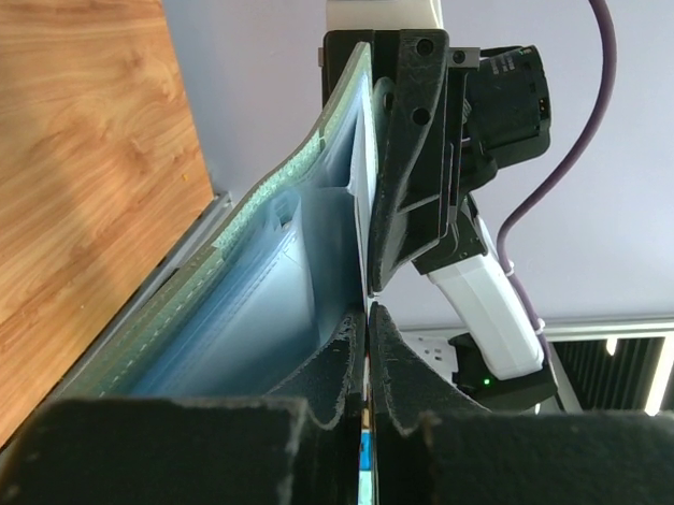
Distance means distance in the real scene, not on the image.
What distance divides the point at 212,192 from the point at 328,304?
0.598 m

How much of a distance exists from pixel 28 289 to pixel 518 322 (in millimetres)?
405

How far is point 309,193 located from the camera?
121 millimetres

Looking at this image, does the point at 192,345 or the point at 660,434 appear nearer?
the point at 660,434

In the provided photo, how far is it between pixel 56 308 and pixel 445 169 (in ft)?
1.085

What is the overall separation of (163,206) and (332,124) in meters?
0.475

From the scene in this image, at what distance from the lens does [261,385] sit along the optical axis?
116 mm

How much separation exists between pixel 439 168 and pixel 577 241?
614mm

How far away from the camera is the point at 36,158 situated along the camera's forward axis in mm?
375

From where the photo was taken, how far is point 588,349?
151.93 inches

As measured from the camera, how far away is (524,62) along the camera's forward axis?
284 millimetres

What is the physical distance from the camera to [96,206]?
1.446ft

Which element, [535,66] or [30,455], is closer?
[30,455]

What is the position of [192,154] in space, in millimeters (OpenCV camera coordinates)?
(-193, -133, 645)

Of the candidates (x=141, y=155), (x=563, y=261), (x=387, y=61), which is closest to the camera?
(x=387, y=61)

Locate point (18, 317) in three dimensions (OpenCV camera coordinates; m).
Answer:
(-0.229, 0.047, 0.350)

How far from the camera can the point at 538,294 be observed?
788 millimetres

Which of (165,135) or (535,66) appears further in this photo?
(165,135)

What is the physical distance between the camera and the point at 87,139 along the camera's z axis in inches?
17.15

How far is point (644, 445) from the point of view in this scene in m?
0.031

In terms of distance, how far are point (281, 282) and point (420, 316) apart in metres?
0.730

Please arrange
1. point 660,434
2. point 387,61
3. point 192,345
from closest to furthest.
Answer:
1. point 660,434
2. point 192,345
3. point 387,61

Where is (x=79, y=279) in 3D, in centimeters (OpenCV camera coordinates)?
(-22.0, 2.4, 41.4)
